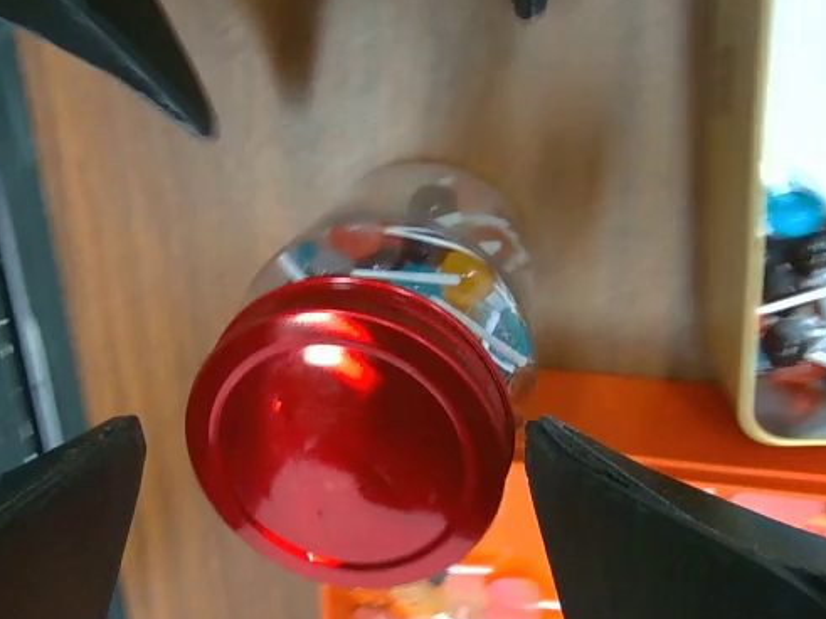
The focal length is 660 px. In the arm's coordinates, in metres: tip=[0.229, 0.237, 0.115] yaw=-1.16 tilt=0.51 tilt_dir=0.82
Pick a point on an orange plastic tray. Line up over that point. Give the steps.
Orange plastic tray: pixel (672, 424)
Where the gripper would land: (330, 429)
Offset right in the image ≈ 0.091 m
Offset up in the image ≈ -0.026 m
Image right, in the arm's axes = (cos(yaw), sin(yaw)) = (cos(-1.16), sin(-1.16)) = (0.399, -0.917)
Image up, in the arm's axes = (-sin(yaw), cos(yaw)) = (0.917, 0.399)
Move = offset right × image right + offset up × image up = 0.091 × (0.399, -0.917) + (-0.026) × (0.917, 0.399) = (0.012, -0.094) m
New position = tip + move = (0.229, 0.237) + (0.012, -0.094) = (0.241, 0.143) m
Distance to move = √(0.012² + (-0.094)²) = 0.095 m
Lined up before moving (within 0.02 m)? 0.095 ≥ 0.02, so no
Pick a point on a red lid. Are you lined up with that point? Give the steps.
Red lid: pixel (350, 416)
Where the gripper would land: (330, 429)
Offset right in the image ≈ 0.009 m
Offset up in the image ≈ 0.015 m
Image right, in the arm's axes = (cos(yaw), sin(yaw)) = (cos(-1.16), sin(-1.16)) = (0.399, -0.917)
Image up, in the arm's axes = (-sin(yaw), cos(yaw)) = (0.917, 0.399)
Move = offset right × image right + offset up × image up = 0.009 × (0.399, -0.917) + 0.015 × (0.917, 0.399) = (0.017, -0.002) m
New position = tip + move = (0.229, 0.237) + (0.017, -0.002) = (0.246, 0.235) m
Distance to move = √(0.017² + (-0.002)²) = 0.017 m
Lined up (within 0.02 m)? 0.017 < 0.02, so yes
